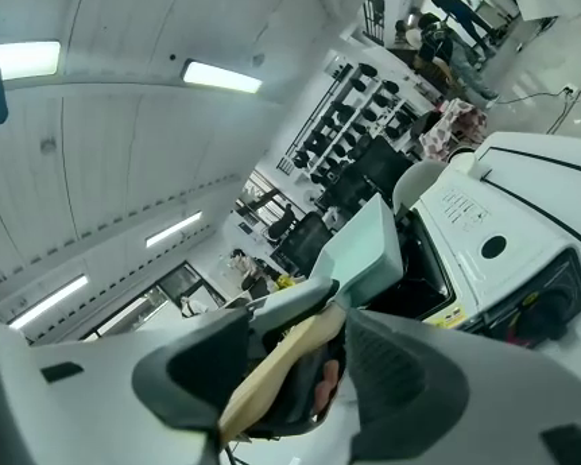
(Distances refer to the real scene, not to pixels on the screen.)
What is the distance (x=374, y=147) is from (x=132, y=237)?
3645mm

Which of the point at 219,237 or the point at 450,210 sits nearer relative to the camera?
the point at 450,210

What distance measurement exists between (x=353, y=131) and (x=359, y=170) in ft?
2.925

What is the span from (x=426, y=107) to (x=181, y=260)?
17.720 ft

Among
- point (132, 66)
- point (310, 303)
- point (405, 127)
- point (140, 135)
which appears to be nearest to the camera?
point (310, 303)

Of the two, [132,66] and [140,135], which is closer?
[132,66]

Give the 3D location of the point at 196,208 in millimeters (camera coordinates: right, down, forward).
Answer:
(-1780, -438, 3620)

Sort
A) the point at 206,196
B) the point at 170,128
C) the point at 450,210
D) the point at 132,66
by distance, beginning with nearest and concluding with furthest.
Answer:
the point at 450,210, the point at 132,66, the point at 170,128, the point at 206,196

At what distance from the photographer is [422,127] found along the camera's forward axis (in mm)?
1577

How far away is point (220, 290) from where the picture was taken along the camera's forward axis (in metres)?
4.211

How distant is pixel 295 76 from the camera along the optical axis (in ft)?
9.881

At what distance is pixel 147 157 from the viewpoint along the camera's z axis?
6.569 feet

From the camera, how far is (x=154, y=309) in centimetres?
346.7

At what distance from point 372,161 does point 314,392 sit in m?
2.297

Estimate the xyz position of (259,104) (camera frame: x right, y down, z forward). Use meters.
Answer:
(-0.488, -1.968, 2.765)

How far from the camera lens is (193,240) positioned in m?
4.514

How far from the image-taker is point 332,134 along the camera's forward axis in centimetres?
274.3

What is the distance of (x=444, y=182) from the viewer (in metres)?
0.252

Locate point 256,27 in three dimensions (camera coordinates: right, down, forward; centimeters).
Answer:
(-40.6, -235.6, 167.6)

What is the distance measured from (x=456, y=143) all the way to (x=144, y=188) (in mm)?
3495

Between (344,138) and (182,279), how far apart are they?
4.245m

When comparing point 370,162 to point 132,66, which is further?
point 370,162

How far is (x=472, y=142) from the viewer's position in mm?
1210
